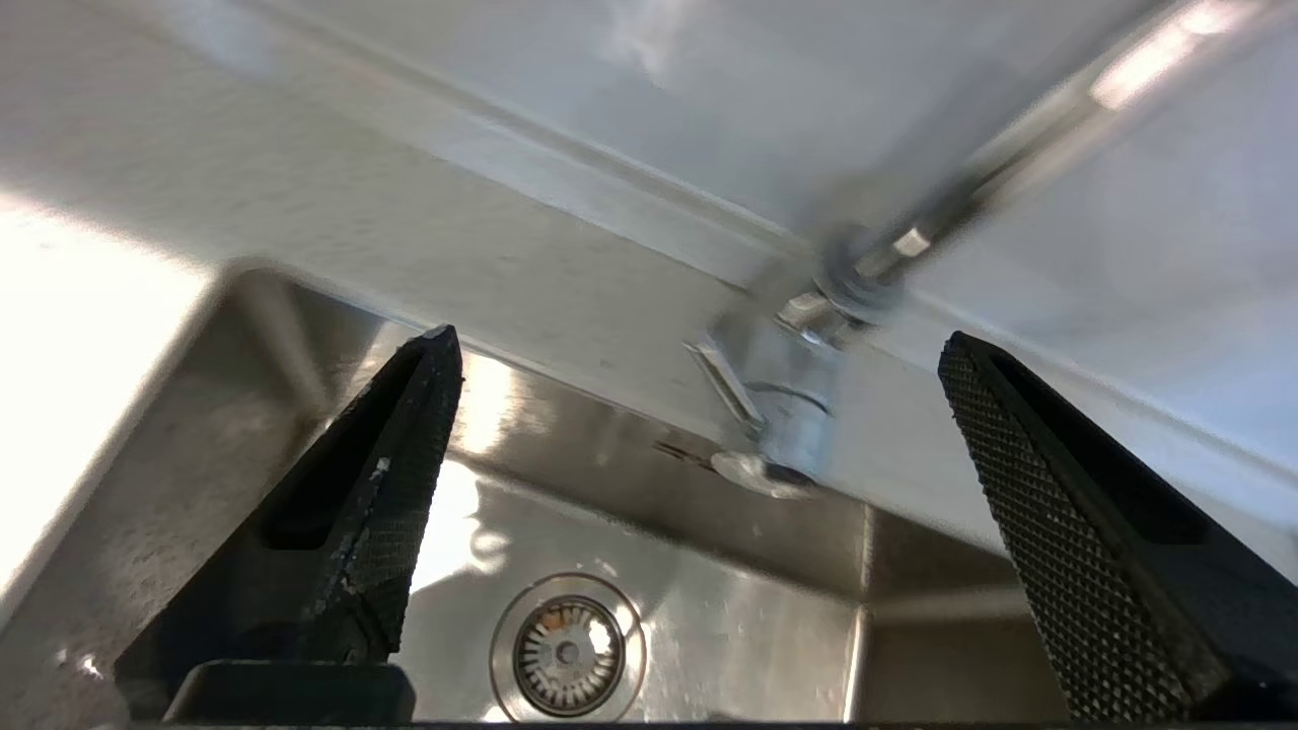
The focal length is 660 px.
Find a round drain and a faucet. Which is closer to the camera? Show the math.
Round drain: at (570, 640), depth ≈ 50.0 cm
Faucet: at (768, 351), depth ≈ 28.2 cm
Depths: 28.2 < 50.0
Answer: faucet
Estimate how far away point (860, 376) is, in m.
0.39
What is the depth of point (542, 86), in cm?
31.3
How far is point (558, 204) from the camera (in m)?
0.36
